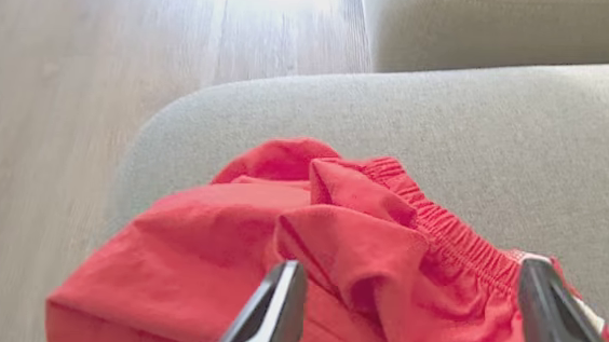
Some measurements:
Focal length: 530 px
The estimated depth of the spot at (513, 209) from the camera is 13.6 inches.
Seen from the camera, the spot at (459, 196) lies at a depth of 13.7 inches.
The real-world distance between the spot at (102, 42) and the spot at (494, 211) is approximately 38.4 inches.
